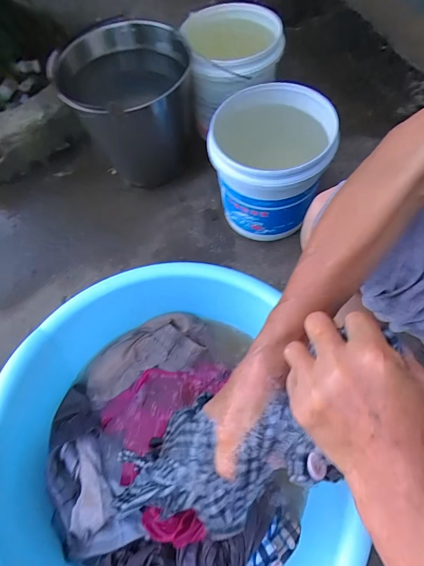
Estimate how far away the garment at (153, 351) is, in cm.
67.7
